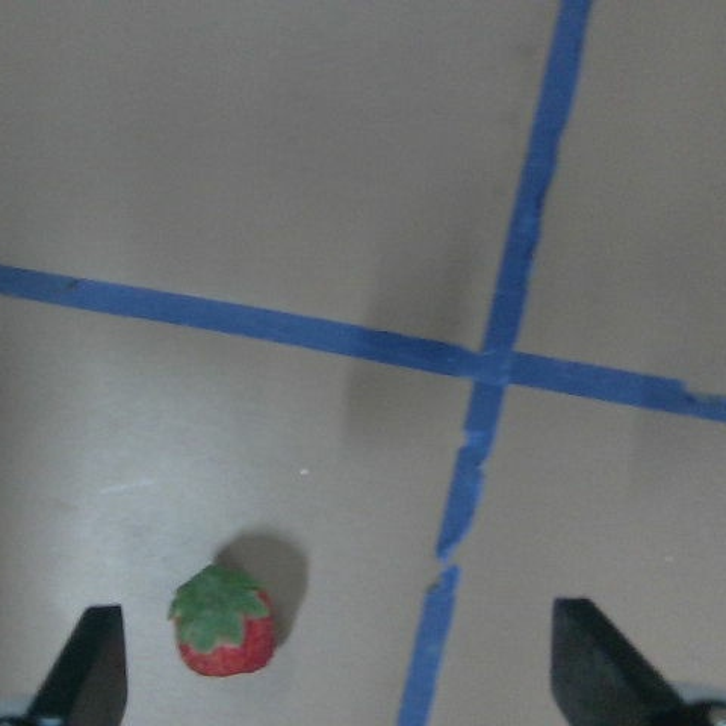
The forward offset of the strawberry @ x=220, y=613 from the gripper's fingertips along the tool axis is 4.4 cm.
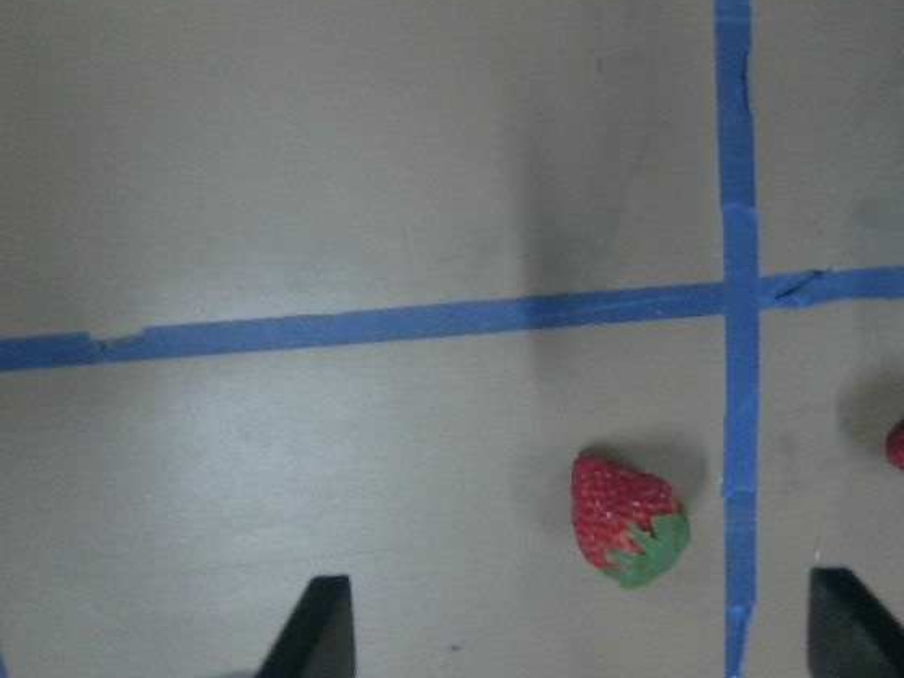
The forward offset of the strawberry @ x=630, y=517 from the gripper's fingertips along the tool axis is 4.5 cm.
